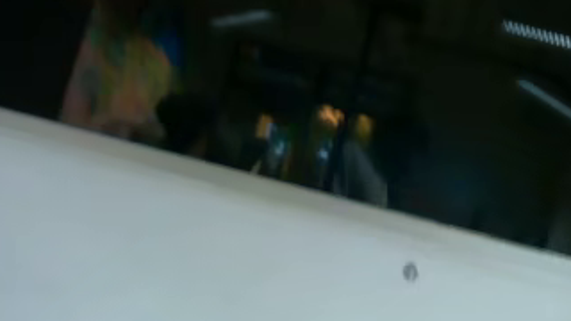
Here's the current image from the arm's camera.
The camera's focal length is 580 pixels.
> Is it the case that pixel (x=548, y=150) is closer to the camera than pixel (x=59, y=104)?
Yes.
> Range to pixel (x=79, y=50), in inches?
30.5 in.
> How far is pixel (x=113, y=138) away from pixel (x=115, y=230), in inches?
4.5 in.
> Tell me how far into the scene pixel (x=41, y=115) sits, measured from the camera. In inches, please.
30.5 in.
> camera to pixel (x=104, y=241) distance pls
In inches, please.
28.1 in.
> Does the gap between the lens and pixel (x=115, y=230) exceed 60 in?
No.
